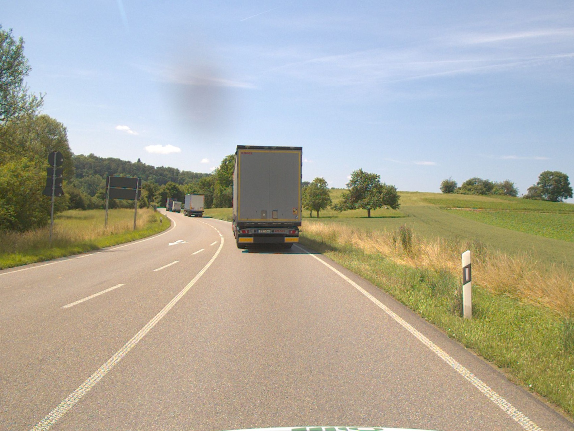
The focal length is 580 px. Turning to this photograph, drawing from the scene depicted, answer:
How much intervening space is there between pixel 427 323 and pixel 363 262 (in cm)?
956

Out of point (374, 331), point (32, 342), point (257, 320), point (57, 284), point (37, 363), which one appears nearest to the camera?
point (37, 363)

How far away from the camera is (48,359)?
614 cm

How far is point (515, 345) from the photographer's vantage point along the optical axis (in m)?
6.35

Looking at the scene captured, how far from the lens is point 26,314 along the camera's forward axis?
8876 millimetres

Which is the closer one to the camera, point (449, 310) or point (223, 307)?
point (449, 310)

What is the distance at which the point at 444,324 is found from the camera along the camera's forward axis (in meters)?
8.02

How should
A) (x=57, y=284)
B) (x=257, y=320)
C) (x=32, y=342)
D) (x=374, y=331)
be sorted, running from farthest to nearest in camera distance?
(x=57, y=284) → (x=257, y=320) → (x=374, y=331) → (x=32, y=342)

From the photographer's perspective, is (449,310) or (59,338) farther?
(449,310)

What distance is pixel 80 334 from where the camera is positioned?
745 cm

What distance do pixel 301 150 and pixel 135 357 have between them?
16366 millimetres

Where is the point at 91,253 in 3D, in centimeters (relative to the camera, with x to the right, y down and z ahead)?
(-726, 135, 2176)

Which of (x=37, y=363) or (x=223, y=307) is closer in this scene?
(x=37, y=363)

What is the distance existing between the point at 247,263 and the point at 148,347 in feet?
36.7

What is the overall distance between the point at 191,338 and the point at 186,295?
12.1ft

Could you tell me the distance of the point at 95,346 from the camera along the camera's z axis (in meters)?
6.82

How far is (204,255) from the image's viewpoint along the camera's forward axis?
20880 mm

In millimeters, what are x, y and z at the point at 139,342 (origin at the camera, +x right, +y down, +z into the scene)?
(-1748, 1430, 6931)

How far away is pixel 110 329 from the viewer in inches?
302

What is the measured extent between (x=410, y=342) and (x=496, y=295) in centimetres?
382

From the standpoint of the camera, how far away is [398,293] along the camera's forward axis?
11.1 meters

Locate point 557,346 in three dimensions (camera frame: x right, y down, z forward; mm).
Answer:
(3051, 1405, 6450)

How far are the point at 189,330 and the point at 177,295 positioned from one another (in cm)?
330
